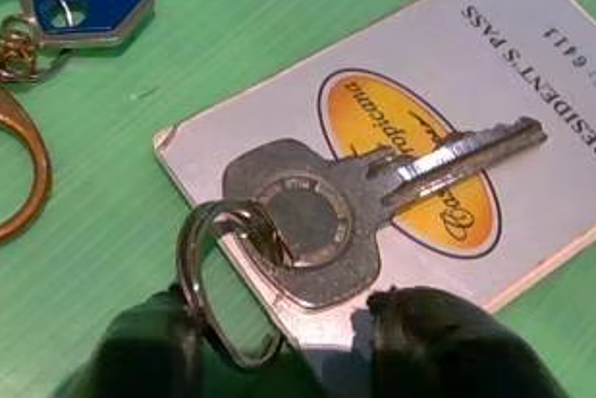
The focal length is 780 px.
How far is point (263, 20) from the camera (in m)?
0.135
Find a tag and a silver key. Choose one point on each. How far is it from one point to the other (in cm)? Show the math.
Tag: at (496, 49), depth ~ 13.7 cm
Silver key: at (326, 205), depth ~ 11.9 cm
Difference across the image ~ 4.3 cm
Depth difference = 13.7 - 11.9 = 1.8 cm
Distance = sqrt(difference across the image**2 + depth difference**2) = sqrt(4.3**2 + 1.8**2) = 4.7 cm
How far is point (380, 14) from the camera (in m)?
0.139
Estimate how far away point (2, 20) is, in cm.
13.0
